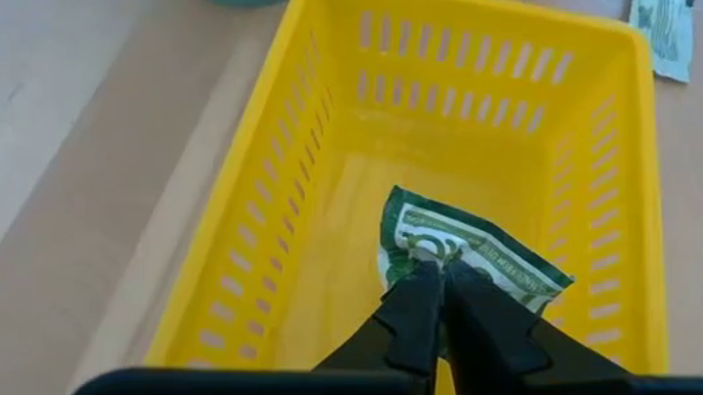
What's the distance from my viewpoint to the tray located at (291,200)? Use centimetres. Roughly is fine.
15

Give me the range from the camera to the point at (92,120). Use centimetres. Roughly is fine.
19

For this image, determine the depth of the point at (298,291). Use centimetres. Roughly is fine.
16

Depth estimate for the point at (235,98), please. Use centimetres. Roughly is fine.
19

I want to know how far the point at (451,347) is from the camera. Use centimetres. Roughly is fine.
9

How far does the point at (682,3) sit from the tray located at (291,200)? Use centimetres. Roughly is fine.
23

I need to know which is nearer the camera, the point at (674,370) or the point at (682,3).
point at (674,370)

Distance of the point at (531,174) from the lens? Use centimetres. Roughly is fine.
18

